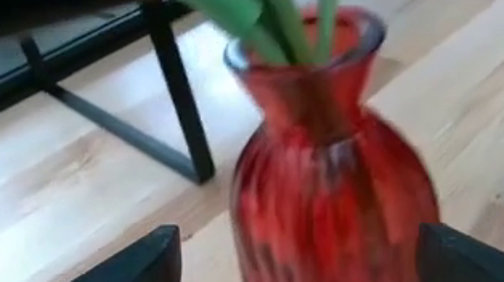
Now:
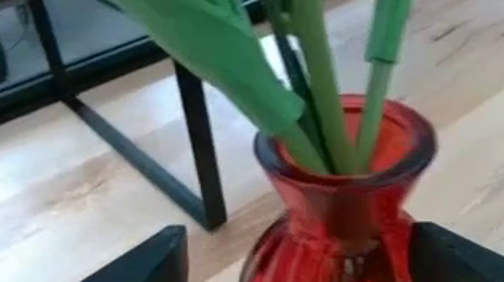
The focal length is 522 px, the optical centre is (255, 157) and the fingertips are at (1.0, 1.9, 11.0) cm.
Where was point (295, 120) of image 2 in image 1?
[255, 19]
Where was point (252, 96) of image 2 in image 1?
out of view
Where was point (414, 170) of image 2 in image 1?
[370, 54]
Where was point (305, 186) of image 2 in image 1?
[275, 79]
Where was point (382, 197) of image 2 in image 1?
[346, 82]
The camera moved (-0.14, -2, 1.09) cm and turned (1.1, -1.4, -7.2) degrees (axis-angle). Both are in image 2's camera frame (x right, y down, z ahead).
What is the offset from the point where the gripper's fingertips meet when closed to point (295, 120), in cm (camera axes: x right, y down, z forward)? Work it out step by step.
In image 1: (255, 19)
Lens distortion: small
Without the rotation = (255, 19) rotated by (-1.1, 1.4, 7.2) degrees = (284, 31)
Disparity in y = 31 − 120 = -89 px
Pixels from centre = 31 − 157 = -126 px
Depth = (focal length × move down − pixels from centre × move ahead) ÷ disparity = (522 × (-2) − (-126) × 1.09) ÷ (-89) = (-1044 − (-137.34)) ÷ (-89) = -906.66 ÷ (-89) = 10.2 cm
Right of the camera = (x − centre x) × depth ÷ focal length = (295 − 255) × 10.2 ÷ 522 = 0.8 cm
Down from the camera = (y − centre y) × depth ÷ focal length = (120 − 157) × 10.2 ÷ 522 = -0.7 cm
Offset = (right, down, depth) − fingertips = (0.8, -0.7, 10.2) − (1.0, 1.9, 11.0) = (-0.2, -2.6, -0.8) cm
Between the fingers? no
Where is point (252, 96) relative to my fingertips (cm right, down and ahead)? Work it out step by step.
In image 1: out of view, so can't triangulate
Depth by eye ≈ 9.0 cm
Right of the camera = (x − centre x) × depth ÷ focal length = (252 − 255) × 9.0 ÷ 522 = -0.1 cm
Down from the camera = (y − centre y) × depth ÷ focal length = (96 − 157) × 9.0 ÷ 522 = -1.1 cm
Offset = (right, down, depth) − fingertips = (-0.1, -1.1, 9.0) − (1.0, 1.9, 11.0) = (-1.1, -3.0, -2.0) cm
Between the fingers? no
